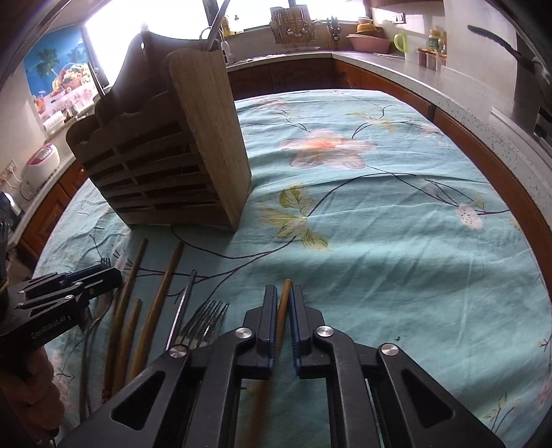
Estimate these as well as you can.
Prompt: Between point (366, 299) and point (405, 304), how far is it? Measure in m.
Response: 0.026m.

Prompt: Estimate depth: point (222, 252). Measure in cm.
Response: 15.6cm.

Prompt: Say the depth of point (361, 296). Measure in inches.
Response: 4.6in.

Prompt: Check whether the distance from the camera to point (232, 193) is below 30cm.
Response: Yes.

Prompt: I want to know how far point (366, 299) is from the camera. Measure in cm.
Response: 11.6cm.

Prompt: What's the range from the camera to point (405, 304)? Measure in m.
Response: 0.108m.

